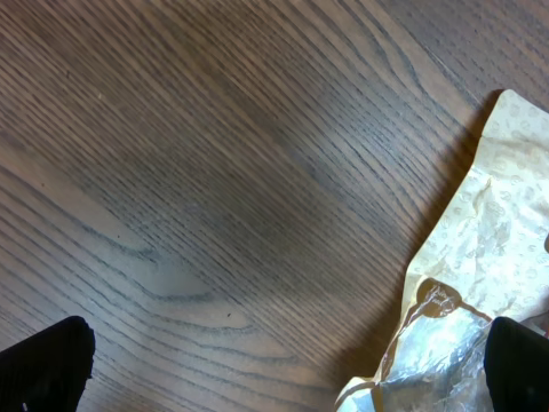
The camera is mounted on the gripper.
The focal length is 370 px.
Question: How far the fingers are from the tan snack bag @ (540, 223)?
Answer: 5.6 in

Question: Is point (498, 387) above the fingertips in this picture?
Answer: no

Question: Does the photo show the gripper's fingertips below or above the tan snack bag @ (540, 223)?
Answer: below

